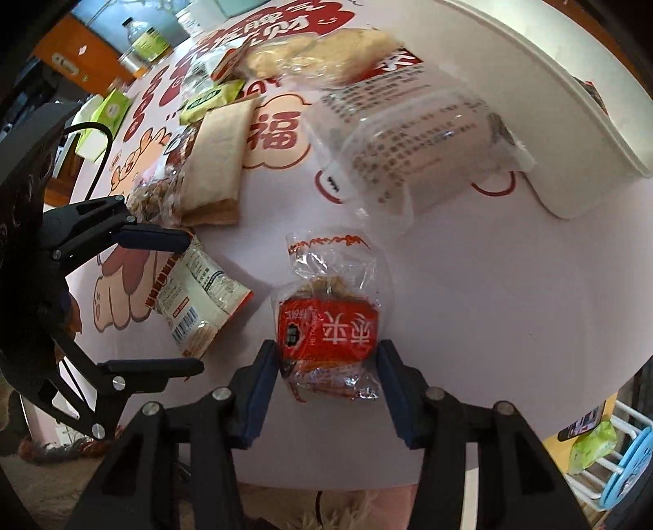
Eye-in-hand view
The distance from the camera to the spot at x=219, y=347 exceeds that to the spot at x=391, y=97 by 0.051 m.
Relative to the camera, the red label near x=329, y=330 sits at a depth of 0.110 m.
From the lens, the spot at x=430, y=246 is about 0.128 m away.
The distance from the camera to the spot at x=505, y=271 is 0.115 m.
